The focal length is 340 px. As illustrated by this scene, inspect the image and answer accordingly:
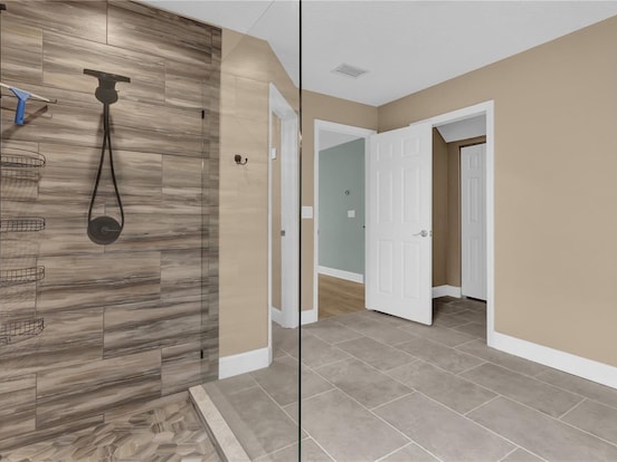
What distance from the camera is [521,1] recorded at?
2.15 metres

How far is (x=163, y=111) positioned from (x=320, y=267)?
202 inches

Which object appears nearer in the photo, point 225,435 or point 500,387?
point 225,435

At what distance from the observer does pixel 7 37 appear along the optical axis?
157cm

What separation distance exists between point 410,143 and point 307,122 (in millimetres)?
1122

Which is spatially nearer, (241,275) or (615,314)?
(241,275)

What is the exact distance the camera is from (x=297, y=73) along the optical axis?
4.06 feet

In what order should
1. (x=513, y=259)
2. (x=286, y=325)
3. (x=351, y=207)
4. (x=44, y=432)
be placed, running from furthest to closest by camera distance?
(x=351, y=207) → (x=513, y=259) → (x=44, y=432) → (x=286, y=325)

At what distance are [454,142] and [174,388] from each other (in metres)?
4.49

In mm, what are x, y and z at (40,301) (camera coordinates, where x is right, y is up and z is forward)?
(-1327, -351, 1665)

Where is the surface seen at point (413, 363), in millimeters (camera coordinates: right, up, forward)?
(789, -1002, 2590)

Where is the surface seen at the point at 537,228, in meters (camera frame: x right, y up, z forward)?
(1.81, 0.02, 2.72)

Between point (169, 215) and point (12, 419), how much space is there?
1.22 m

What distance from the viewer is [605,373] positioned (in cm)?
233

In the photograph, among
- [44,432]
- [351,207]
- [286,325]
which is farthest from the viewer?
[351,207]

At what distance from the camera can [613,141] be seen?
2.32 meters

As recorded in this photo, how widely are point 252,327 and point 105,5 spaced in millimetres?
1862

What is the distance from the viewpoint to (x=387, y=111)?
4.08 metres

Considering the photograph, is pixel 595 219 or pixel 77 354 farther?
pixel 595 219

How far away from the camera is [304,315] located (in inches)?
140

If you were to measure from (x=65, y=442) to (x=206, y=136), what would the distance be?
1738mm

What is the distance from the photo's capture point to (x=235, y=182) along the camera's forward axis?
172cm

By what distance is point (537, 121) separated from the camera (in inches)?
107
